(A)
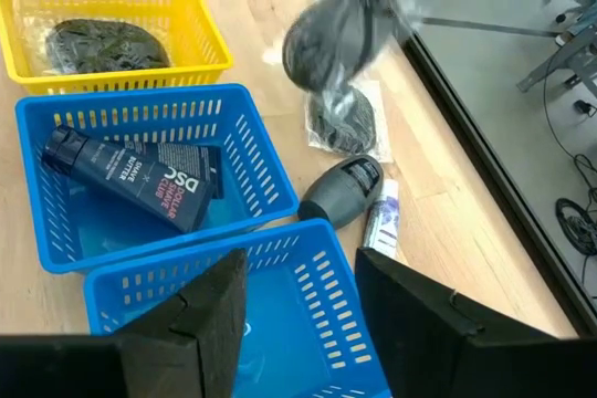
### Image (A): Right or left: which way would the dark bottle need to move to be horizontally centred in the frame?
right

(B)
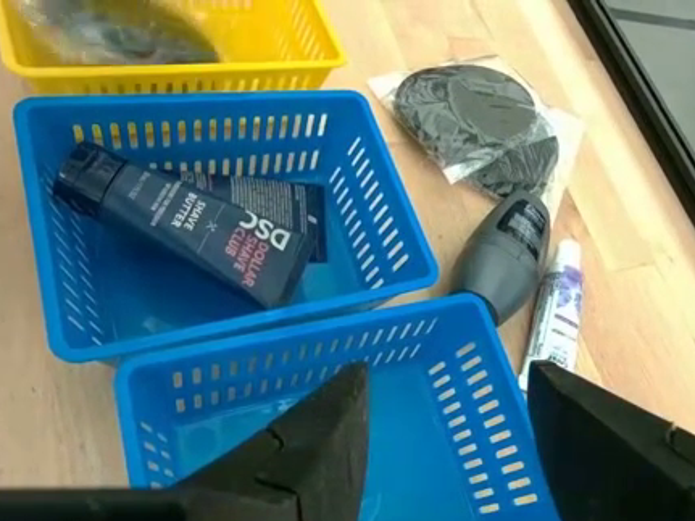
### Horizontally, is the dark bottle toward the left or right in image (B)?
left

